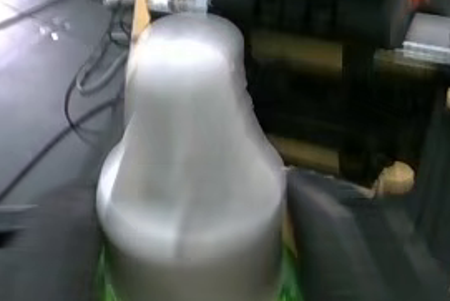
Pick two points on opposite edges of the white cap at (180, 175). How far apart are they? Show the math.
Real size ≈ 2.4 cm
Edge pixels: (102, 173), (285, 180)
Apparent size = sqrt((285 - 102)^2 + (180 - 173)^2) = 183 px
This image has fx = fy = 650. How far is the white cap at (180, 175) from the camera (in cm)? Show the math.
Distance = focal length * real size / apparent size = 650 * 2.4 / 183 = 8.5 cm
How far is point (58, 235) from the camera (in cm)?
8.0
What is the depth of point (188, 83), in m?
0.076
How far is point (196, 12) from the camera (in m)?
0.140
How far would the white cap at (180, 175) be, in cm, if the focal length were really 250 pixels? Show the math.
Distance = focal length * real size / apparent size = 250 * 2.4 / 183 = 3.3 cm
